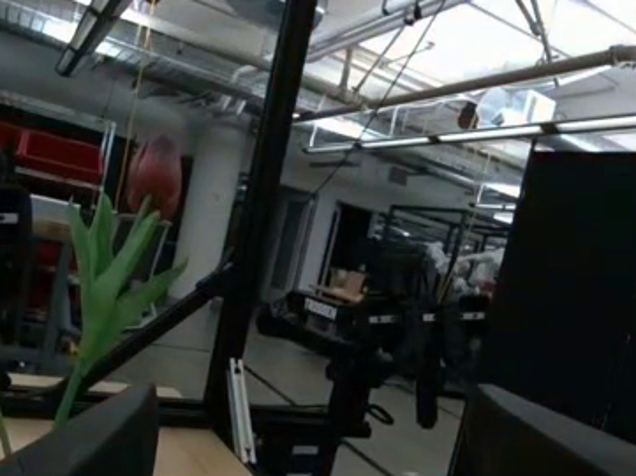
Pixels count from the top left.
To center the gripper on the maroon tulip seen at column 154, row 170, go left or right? left
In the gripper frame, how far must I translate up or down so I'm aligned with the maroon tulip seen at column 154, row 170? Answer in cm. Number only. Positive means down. -1.7
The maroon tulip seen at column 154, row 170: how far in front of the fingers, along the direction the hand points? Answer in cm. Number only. 29.3
